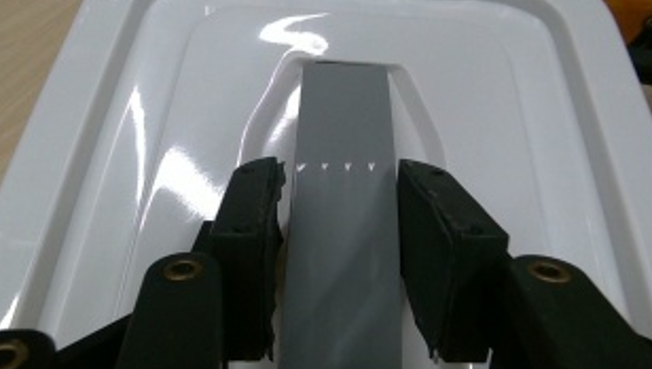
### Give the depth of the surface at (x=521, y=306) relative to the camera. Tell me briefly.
Along the camera's viewing axis, the surface at (x=521, y=306) is 6.8 centimetres out.

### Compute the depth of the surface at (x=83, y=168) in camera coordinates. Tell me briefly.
The surface at (x=83, y=168) appears at a camera distance of 16.3 centimetres.

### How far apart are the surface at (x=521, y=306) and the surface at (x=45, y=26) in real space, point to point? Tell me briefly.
The surface at (x=521, y=306) and the surface at (x=45, y=26) are 34.9 centimetres apart.

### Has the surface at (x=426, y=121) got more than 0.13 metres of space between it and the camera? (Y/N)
Y

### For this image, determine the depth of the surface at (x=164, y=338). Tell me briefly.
The surface at (x=164, y=338) has a depth from the camera of 5.7 centimetres.

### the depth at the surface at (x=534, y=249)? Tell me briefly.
The surface at (x=534, y=249) appears at a camera distance of 16.6 centimetres.

